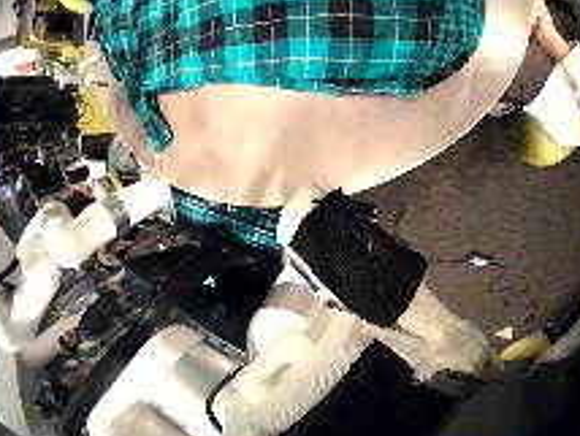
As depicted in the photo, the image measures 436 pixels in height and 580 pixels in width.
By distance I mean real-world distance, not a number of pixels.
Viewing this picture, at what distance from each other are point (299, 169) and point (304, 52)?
0.131m

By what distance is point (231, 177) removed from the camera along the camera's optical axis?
29.3 centimetres

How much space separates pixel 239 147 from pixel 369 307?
0.237m

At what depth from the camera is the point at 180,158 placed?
314mm

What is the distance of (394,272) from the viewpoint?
4.22 inches

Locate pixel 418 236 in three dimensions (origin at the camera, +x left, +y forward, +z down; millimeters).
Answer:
(-688, 1026, 121)

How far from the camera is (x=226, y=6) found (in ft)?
0.472

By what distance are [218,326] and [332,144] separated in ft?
1.093

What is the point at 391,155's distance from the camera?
198mm

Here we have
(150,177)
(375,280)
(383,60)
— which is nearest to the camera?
(375,280)

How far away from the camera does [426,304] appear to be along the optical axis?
10.1 cm

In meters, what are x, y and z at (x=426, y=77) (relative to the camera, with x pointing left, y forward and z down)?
(-0.126, 0.136, -0.115)

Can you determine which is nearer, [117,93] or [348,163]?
[348,163]

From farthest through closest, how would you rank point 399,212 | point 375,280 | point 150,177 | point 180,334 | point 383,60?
point 399,212, point 150,177, point 180,334, point 383,60, point 375,280

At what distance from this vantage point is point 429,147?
17.9cm

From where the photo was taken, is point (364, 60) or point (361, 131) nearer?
point (364, 60)

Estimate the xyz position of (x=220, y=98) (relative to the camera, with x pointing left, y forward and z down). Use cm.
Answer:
(8.8, 22.8, -15.5)

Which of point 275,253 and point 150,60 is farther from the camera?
point 275,253

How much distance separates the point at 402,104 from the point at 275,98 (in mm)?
136

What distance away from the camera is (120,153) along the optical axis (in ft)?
3.670

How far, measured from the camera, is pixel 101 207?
34.1cm

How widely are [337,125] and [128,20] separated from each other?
0.401 metres

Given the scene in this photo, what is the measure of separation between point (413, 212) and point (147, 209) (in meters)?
1.111
